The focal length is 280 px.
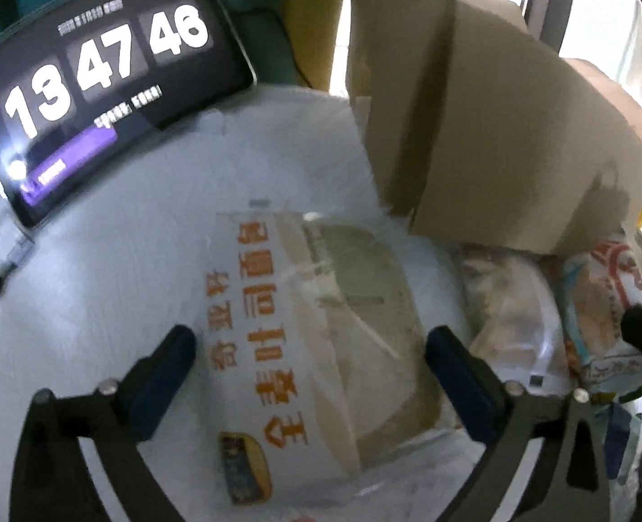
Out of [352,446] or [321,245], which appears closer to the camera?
[352,446]

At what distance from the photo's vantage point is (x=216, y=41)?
0.179 metres

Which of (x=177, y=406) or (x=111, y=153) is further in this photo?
(x=111, y=153)

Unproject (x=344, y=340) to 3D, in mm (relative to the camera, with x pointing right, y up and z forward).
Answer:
(9, -29, 100)

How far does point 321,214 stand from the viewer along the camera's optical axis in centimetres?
16.5

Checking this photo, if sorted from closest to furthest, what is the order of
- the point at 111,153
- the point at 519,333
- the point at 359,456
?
the point at 359,456 < the point at 519,333 < the point at 111,153

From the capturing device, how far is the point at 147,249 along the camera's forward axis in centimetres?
13.3

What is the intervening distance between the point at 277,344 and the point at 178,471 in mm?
74

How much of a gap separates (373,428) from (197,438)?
71 mm

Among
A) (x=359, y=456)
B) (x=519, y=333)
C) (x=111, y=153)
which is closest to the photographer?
(x=359, y=456)

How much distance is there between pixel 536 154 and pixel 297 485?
17.1cm

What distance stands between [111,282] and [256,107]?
19.8cm

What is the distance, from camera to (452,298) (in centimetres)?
14.6

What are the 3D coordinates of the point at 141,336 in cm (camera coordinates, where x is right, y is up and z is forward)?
(-8.5, -3.7, 10.8)

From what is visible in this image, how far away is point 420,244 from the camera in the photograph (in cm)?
16.4

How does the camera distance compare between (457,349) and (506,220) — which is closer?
(457,349)

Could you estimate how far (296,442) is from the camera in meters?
0.079

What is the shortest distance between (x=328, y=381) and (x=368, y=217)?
0.353 ft

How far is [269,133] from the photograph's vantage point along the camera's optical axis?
0.670 ft

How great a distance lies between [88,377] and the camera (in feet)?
0.293

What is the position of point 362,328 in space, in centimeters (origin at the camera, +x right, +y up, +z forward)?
(1.6, -2.6, 10.5)

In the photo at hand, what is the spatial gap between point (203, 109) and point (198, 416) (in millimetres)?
228

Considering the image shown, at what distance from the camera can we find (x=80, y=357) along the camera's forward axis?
0.306 ft
